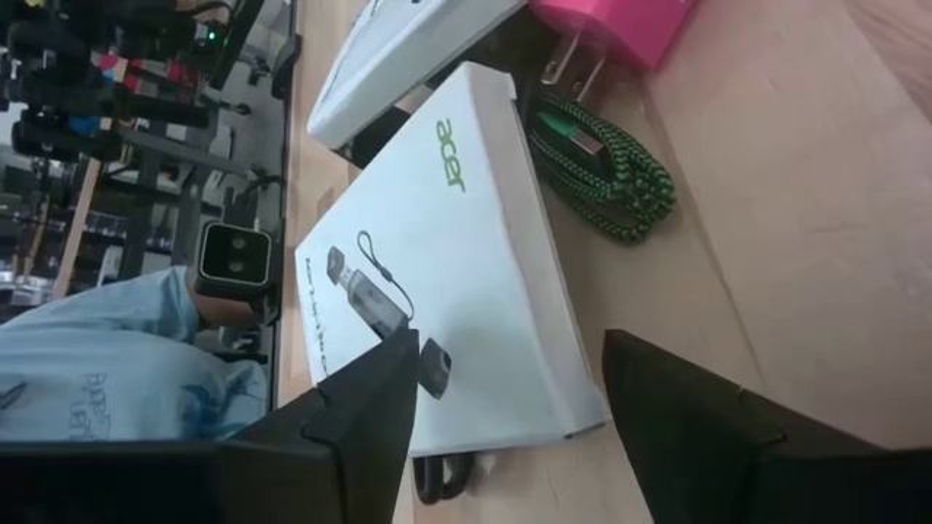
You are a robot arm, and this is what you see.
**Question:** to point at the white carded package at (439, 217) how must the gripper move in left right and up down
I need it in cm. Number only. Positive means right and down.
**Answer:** -1.8, -2.7

